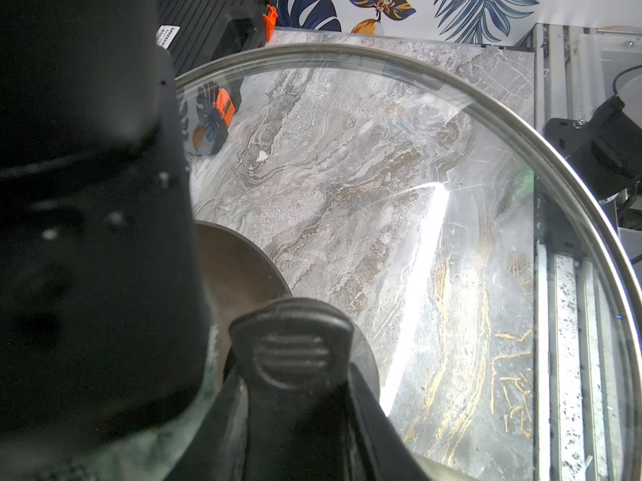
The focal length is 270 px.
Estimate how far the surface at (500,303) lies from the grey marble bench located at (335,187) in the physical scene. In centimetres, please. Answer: 25.2 cm
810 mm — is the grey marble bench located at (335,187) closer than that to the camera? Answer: yep
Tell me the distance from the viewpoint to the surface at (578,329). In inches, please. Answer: It's about 13.1 in away.
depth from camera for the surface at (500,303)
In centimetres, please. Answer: 34.7 cm from the camera.
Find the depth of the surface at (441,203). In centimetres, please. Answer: 39.2 cm, roughly.
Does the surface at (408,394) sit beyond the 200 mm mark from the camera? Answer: yep
